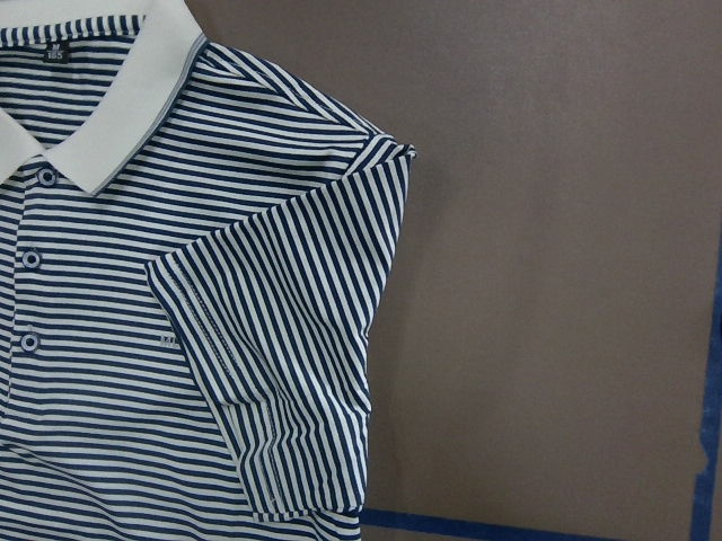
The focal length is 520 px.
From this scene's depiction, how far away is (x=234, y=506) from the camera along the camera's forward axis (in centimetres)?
29.8

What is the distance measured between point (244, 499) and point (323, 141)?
208 mm

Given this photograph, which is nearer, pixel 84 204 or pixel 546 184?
pixel 546 184

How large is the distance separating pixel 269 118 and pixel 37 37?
0.491ft

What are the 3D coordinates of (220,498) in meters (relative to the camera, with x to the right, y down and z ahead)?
(-0.081, 0.132, 0.299)

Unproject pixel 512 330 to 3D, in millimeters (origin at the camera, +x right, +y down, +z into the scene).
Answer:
(83, 34, 287)

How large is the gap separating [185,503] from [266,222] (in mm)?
169

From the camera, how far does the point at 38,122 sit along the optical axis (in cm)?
31.6

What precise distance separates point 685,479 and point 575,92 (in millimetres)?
216

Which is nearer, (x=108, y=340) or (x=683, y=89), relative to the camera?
(x=683, y=89)

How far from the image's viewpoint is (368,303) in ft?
0.926

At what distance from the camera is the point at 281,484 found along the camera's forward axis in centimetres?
28.9

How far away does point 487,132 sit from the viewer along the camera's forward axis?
289mm

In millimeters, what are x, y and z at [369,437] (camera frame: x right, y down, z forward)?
(4, 96, 295)

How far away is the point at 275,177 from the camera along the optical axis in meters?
0.299

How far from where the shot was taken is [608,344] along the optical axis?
11.07 inches

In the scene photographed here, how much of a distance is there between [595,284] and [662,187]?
0.206 ft

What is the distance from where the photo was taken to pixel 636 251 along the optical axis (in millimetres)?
280

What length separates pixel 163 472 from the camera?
0.303m

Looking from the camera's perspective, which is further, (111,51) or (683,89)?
(111,51)

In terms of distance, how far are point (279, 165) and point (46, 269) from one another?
153 millimetres
